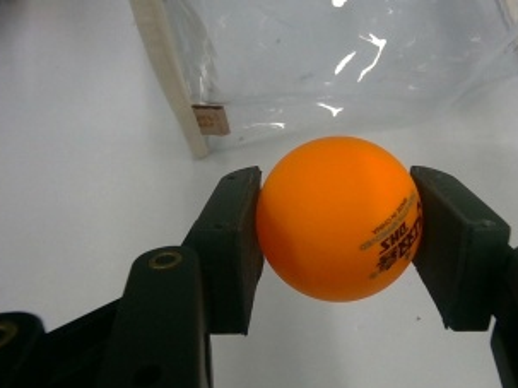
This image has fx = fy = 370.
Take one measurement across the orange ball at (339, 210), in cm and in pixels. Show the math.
Actual span ~ 4.2 cm
Opposite edges: (339, 137), (339, 301)
Span in the image = 301 - 137 = 164 px
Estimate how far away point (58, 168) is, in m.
0.266
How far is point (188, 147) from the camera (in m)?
0.262
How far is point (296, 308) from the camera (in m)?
0.238
